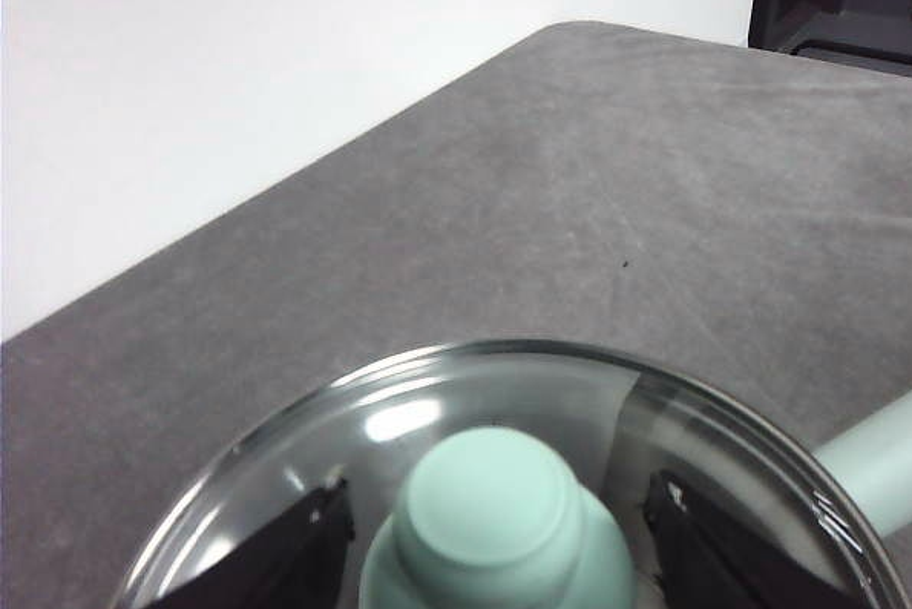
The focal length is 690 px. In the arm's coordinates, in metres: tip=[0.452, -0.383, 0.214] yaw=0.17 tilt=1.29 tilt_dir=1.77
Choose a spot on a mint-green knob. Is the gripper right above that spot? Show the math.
Mint-green knob: pixel (497, 566)
Going straight down, the gripper lands at: (507, 496)
Offset right in the picture ~ 0.000 m
Offset up in the picture ~ -0.020 m
Picture right, in the arm's axes = (cos(yaw), sin(yaw)) = (cos(0.17), sin(0.17)) = (0.986, 0.169)
Picture up, in the arm's axes = (-sin(yaw), cos(yaw)) = (-0.169, 0.986)
Move = offset right * picture right + offset up * picture up = 0.000 * (0.986, 0.169) + (-0.020) * (-0.169, 0.986) = (0.003, -0.020) m
Goal = tip + move = (0.452, -0.383) + (0.003, -0.020) = (0.455, -0.403) m
Length of the move = sqrt(0.003**2 + (-0.020)**2) = 0.02022 m
Lined up (within 0.02 m)? 0.02022 >= 0.02, so no
